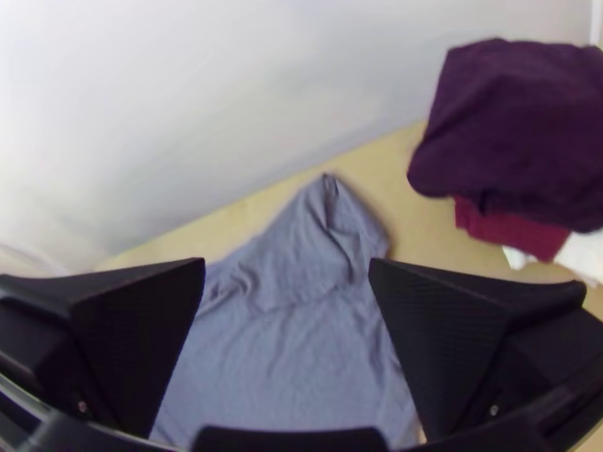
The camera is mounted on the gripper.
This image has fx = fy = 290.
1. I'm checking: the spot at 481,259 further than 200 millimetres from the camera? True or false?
true
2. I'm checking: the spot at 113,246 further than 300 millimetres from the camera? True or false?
true
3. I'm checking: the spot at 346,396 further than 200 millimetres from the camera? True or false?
true
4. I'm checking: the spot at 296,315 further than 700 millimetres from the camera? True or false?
false
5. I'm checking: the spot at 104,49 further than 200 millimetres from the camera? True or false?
true
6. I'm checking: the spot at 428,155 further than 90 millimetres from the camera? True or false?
true
